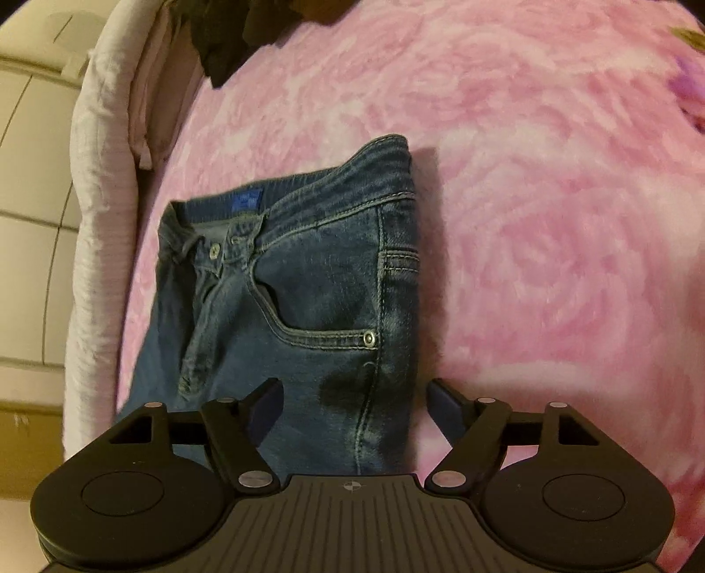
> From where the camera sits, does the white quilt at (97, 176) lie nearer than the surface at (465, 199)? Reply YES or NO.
NO
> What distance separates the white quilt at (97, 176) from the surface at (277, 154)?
466 millimeters
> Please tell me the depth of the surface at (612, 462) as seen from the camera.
52 millimeters
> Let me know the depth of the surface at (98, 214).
487 millimeters
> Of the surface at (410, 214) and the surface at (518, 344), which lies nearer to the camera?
The surface at (518, 344)
